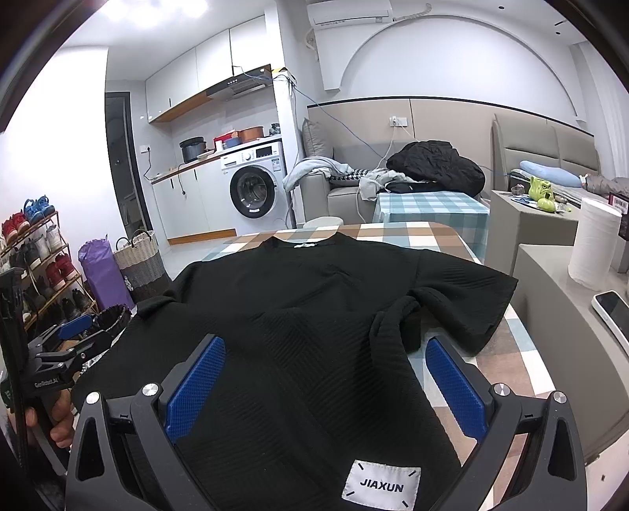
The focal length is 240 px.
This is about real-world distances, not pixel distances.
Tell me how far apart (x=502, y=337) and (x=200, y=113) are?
11.161 ft

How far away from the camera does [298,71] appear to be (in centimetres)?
168.4

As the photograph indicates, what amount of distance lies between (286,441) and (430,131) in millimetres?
2700

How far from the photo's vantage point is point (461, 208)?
1075 mm

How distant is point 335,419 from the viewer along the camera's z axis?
0.183 metres

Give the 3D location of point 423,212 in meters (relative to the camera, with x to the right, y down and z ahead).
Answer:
(0.474, -0.290, 1.059)

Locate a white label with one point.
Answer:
(381, 486)

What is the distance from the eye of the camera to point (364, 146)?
7.112 feet

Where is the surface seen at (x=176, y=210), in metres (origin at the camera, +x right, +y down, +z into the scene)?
(-1.725, -0.720, 2.355)

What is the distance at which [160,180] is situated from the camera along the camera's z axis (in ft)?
7.177

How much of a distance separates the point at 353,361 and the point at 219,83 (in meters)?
2.736

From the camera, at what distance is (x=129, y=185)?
205.9 centimetres

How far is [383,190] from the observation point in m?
1.566

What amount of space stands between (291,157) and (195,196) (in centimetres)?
117.0

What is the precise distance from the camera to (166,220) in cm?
243.9

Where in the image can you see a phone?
[613, 318]

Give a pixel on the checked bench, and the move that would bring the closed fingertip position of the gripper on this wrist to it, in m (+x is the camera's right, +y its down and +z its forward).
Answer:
(412,236), offset (0.216, -0.127, 0.434)

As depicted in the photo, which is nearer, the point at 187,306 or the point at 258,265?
the point at 187,306

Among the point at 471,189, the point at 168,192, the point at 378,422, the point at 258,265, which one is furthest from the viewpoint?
the point at 168,192

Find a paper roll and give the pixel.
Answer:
[592,240]

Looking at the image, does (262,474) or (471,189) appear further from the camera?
(471,189)
